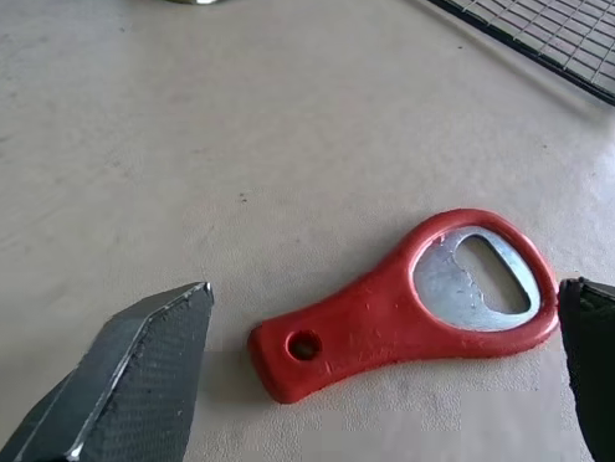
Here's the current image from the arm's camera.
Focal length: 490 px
* **camera range to the surface at (x=102, y=189) (cm):** 13.7
* **Euclidean the flat opener near (x=408, y=303)–the surface at (x=452, y=121) (cm):** 8.5
* **the surface at (x=483, y=280) depth (from camera) (cm):** 14.3
* **the surface at (x=329, y=322) / the surface at (x=483, y=280) distance (cm):** 5.1
* **point-to-point distance the surface at (x=389, y=407)–the surface at (x=102, y=189) (cm):** 9.5
* **est. distance the surface at (x=532, y=36) to the surface at (x=141, y=102) (cm):** 17.6
